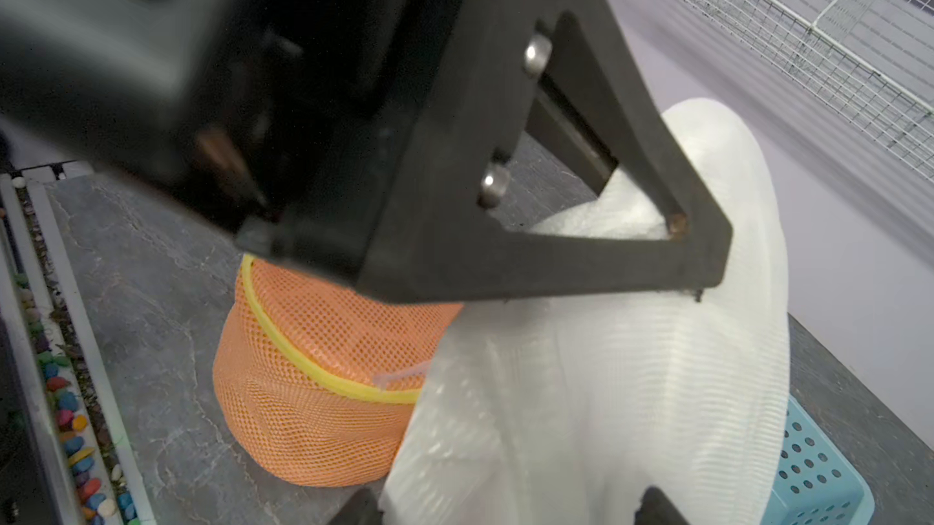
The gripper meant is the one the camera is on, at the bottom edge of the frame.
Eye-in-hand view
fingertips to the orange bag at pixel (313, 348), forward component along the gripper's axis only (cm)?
14.2 centimeters
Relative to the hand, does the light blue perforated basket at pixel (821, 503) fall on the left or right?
Right
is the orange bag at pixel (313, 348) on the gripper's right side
No
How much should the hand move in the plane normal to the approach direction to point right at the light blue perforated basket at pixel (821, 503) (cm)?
Right by 28.2 centimeters; down by 26.3 centimeters
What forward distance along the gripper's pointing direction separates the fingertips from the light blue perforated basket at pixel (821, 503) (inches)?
7.9 inches
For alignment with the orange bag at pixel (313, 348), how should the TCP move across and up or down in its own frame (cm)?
Left by 11.2 centimeters; down by 6.3 centimeters
